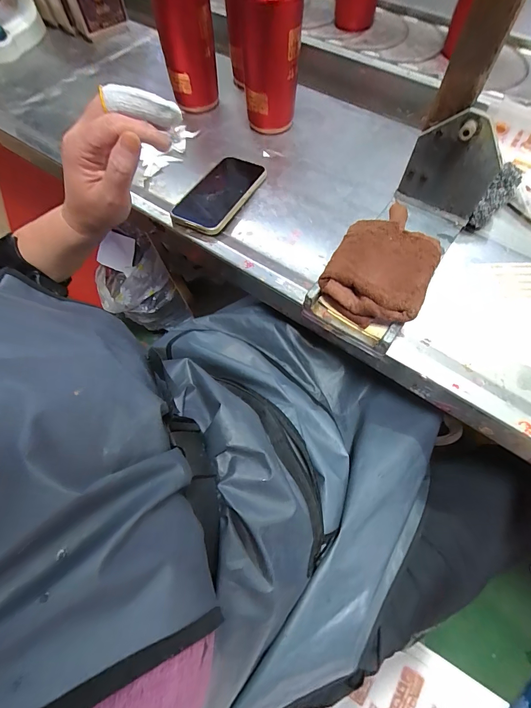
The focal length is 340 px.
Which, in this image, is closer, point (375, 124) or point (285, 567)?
point (285, 567)

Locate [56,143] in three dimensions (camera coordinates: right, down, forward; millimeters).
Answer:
(-325, -327, 526)

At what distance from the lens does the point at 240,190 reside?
470 mm

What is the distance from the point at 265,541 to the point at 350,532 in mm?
108

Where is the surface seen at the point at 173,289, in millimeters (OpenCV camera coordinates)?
(-246, -172, 903)

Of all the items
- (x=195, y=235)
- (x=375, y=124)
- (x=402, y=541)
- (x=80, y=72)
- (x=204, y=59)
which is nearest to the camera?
(x=402, y=541)

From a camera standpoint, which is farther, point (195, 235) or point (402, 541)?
point (195, 235)

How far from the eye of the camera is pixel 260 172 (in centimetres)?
49.5

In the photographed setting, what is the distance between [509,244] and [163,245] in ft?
2.109

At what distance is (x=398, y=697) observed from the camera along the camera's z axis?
426 mm

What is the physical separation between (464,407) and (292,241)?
0.285 metres

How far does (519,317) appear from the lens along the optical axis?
0.405 metres

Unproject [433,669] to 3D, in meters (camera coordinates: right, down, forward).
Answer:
(0.215, 0.403, 0.432)

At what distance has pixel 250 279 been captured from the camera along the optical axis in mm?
426

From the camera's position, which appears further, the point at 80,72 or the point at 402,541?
the point at 80,72

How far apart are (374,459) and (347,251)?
225 millimetres

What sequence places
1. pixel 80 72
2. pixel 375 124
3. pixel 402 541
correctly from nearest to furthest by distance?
pixel 402 541, pixel 375 124, pixel 80 72

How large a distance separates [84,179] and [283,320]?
0.267 m

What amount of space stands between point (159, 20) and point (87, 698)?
690 millimetres

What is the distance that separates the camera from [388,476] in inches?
13.56

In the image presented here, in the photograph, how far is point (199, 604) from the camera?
164 mm

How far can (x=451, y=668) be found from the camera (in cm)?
43.2

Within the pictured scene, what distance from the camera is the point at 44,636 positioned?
0.117 m
